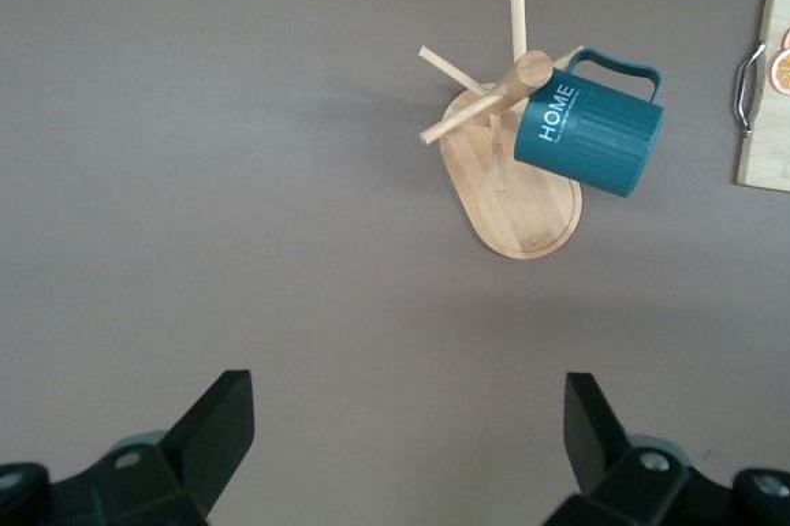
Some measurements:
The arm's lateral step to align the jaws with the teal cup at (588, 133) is 12 centimetres to the right.
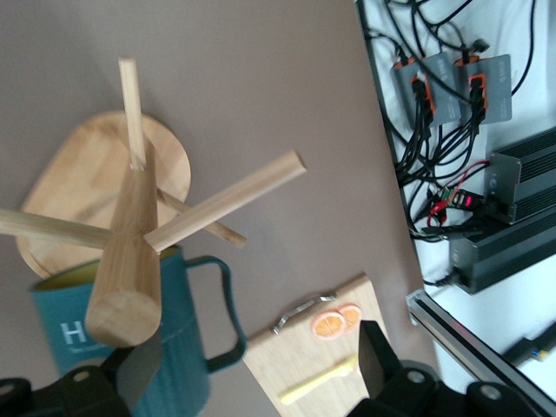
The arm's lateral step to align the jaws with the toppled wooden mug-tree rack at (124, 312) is 4 centimetres to the left.
